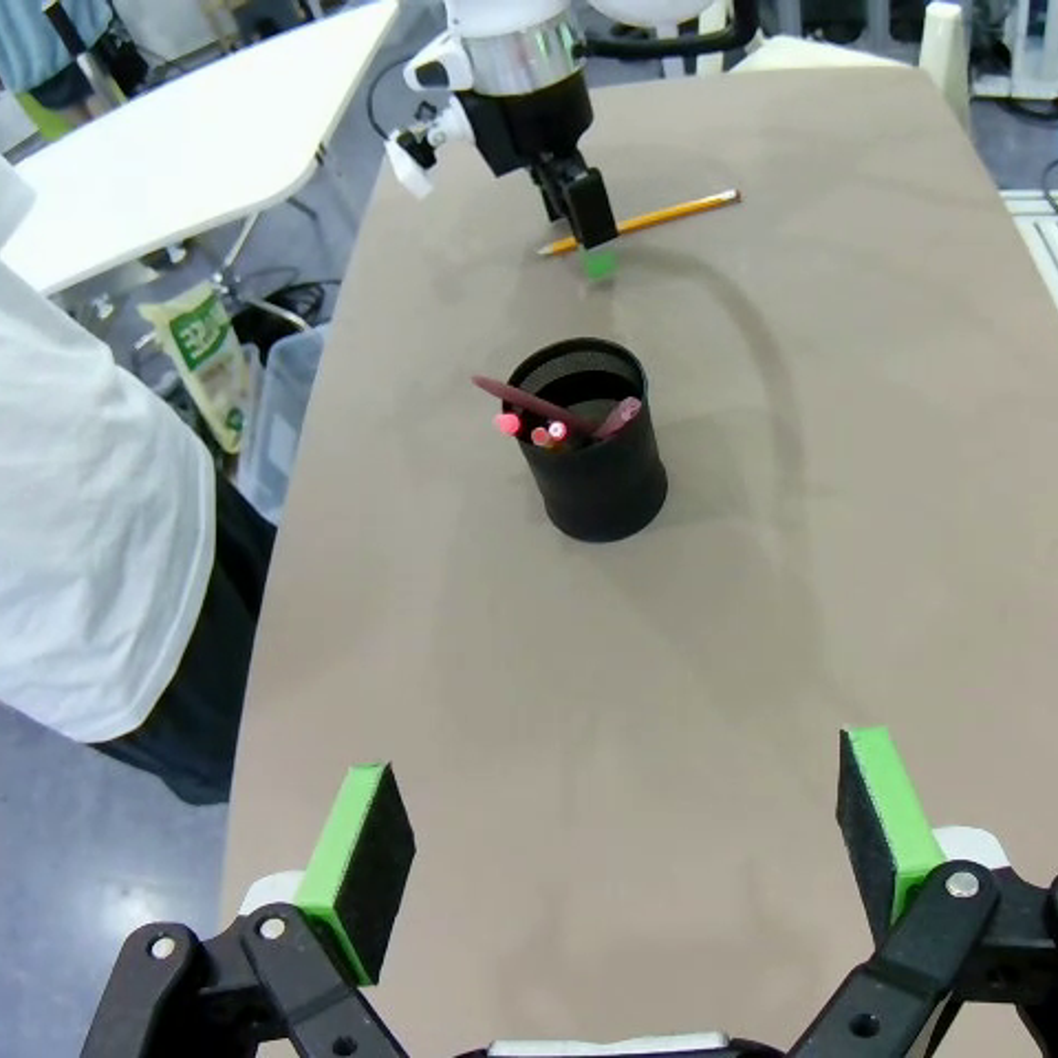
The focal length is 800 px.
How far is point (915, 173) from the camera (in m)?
0.635
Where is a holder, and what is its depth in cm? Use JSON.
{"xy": [607, 488], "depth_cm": 45.7}
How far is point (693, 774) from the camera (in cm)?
42.6
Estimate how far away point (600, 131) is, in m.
0.740
